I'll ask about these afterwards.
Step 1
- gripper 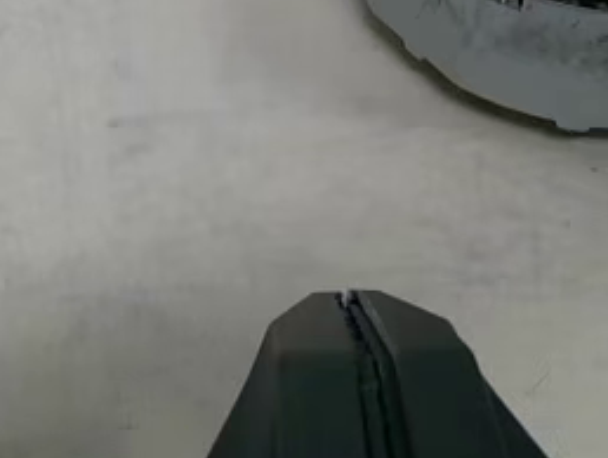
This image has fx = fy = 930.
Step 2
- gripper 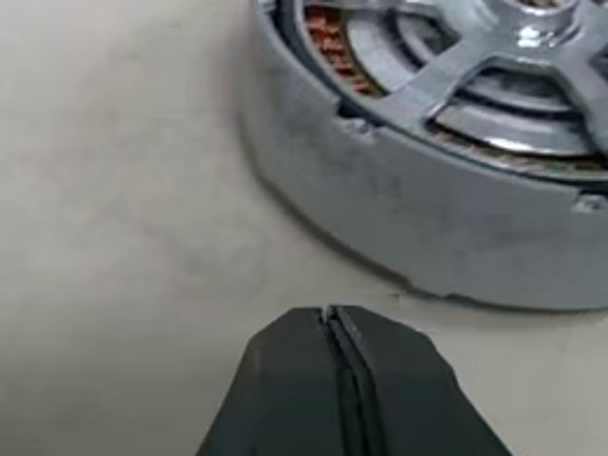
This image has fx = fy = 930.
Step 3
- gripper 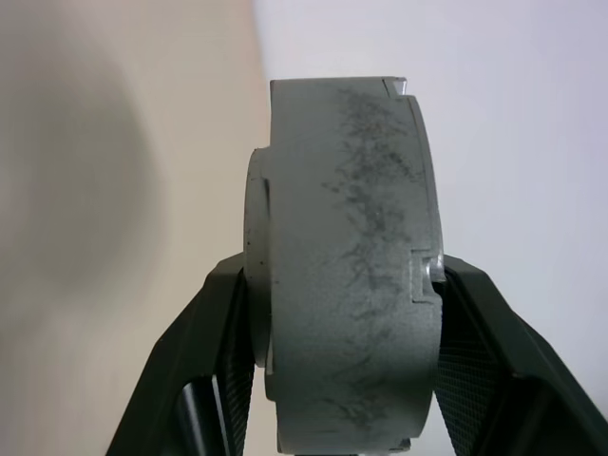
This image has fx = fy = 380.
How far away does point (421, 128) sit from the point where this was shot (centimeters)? 7.7
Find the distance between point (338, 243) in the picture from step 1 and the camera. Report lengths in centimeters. 15.6
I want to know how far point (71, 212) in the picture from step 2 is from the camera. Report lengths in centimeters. 14.9
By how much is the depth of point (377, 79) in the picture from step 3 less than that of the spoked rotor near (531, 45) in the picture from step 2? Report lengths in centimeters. 6.6
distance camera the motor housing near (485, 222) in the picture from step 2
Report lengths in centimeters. 13.5
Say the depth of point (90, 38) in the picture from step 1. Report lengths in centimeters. 18.8
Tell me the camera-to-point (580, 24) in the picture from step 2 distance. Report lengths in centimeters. 16.0
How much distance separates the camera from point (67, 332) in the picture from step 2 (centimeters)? 13.3
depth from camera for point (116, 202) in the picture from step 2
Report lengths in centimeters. 15.2
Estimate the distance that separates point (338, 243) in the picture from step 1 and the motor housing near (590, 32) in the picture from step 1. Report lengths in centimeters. 5.5
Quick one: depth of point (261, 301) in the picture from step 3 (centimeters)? 7.6
